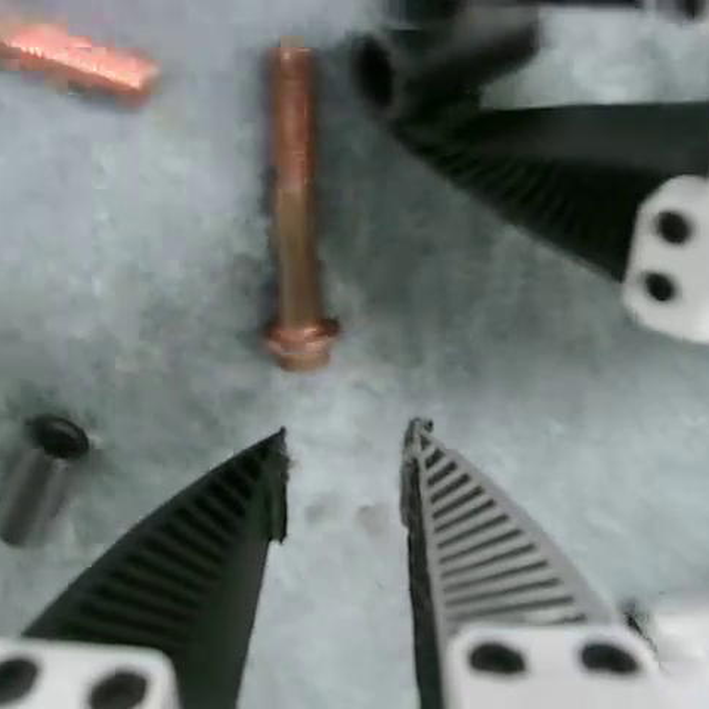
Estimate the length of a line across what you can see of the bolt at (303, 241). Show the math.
Real span ≈ 7.7 cm
Endpoints: (300, 370), (309, 49)
Span in the image = √((309 - 300)² + (370 - 49)²) = 321 px
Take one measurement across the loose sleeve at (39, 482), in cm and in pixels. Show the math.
Real span ≈ 1.7 cm
Endpoints: (13, 468), (65, 496)
Span in the image = √((65 - 13)² + (496 - 468)²) = 59 px
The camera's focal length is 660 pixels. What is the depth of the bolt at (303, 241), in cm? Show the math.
Distance = focal length · real span / span in the image = 660 · 7.7 / 321 = 15.8 cm
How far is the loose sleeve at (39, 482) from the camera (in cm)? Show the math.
Distance = focal length · real span / span in the image = 660 · 1.7 / 59 = 19.0 cm
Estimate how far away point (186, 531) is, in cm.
10.4
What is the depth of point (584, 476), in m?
0.21
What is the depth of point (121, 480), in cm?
20.1
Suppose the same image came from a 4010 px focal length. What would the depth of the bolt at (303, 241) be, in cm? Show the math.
Distance = focal length · real span / span in the image = 4010 · 7.7 / 321 = 96.2 cm
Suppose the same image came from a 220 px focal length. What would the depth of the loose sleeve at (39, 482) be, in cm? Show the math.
Distance = focal length · real span / span in the image = 220 · 1.7 / 59 = 6.3 cm
